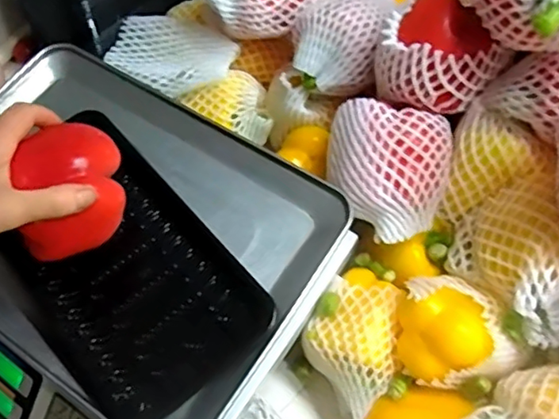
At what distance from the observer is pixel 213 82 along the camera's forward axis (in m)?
0.559

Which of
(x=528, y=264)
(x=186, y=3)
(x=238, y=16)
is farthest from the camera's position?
(x=186, y=3)

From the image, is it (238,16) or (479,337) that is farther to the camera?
(238,16)

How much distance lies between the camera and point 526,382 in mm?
416

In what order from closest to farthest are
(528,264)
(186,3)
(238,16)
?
(528,264) < (238,16) < (186,3)

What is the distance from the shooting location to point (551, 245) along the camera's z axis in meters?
0.422

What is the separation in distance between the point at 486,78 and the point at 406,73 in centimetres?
6.4

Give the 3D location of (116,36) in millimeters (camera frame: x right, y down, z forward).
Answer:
(-172, -181, 597)

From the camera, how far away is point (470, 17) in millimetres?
469

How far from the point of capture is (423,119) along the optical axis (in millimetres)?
480

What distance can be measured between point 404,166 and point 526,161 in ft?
0.299

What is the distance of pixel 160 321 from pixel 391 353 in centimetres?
18.2

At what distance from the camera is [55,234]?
14.92 inches

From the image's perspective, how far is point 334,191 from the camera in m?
0.471

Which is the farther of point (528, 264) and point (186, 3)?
point (186, 3)

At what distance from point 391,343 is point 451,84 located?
205 millimetres

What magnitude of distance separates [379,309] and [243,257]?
11.3cm

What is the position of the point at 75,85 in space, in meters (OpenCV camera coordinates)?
(-0.190, -0.115, 0.528)

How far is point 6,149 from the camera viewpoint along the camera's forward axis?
1.214 feet

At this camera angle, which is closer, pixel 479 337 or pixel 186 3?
pixel 479 337

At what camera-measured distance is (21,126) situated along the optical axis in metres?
0.385

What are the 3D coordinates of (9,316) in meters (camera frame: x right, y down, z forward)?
(-0.206, 0.082, 0.429)

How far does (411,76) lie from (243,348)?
24.7 centimetres
